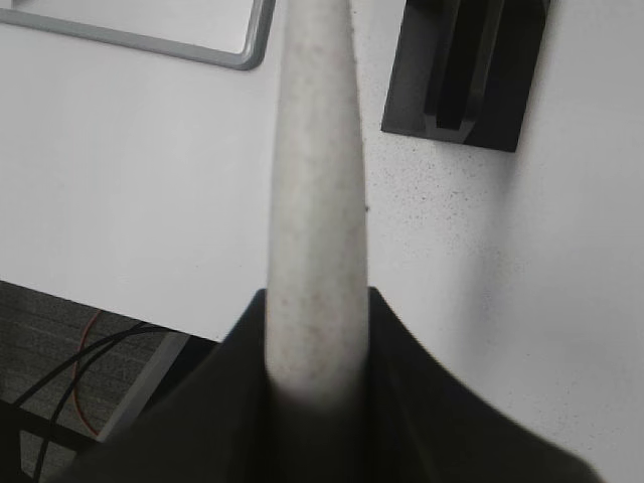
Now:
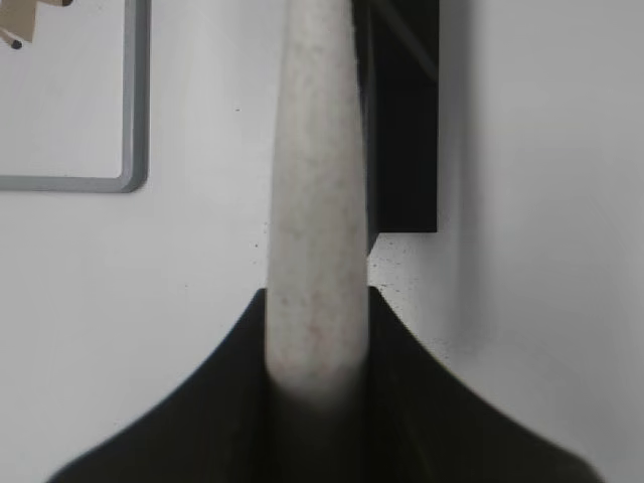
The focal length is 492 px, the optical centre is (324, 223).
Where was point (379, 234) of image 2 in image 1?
[461, 146]
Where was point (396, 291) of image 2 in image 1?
[465, 199]
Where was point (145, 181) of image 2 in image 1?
[261, 62]
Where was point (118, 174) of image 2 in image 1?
[240, 50]
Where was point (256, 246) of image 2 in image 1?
hidden
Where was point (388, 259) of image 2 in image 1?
[464, 169]
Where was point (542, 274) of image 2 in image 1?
[605, 208]
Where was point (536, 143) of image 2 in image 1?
[629, 85]
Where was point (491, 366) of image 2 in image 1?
[536, 282]
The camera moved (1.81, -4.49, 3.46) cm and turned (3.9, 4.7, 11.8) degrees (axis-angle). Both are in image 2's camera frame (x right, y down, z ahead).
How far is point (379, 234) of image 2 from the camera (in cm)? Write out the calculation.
In image 1: (461, 146)
Lens distortion: small
With the camera's turn undone = (461, 146) rotated by (-3.9, -4.7, -11.8) degrees = (403, 159)
Disparity in y = 159 − 234 = -75 px
Pixels from centre = 159 − 223 = -64 px
Depth = (focal length × move down − pixels from centre × move ahead) / disparity = (492 × (-4.49) − (-64) × 3.46) / (-75) = (-2209.08 − (-221.44)) / (-75) = -1987.64 / (-75) = 26.5 cm
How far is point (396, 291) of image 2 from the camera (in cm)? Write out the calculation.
In image 1: (465, 199)
Lens distortion: small
With the camera's turn undone = (465, 199) rotated by (-3.9, -4.7, -11.8) degrees = (418, 209)
Disparity in y = 209 − 291 = -82 px
Pixels from centre = 209 − 223 = -14 px
Depth = (focal length × move down − pixels from centre × move ahead) / disparity = (492 × (-4.49) − (-14) × 3.46) / (-82) = (-2209.08 − (-48.44)) / (-82) = -2160.64 / (-82) = 26.3 cm
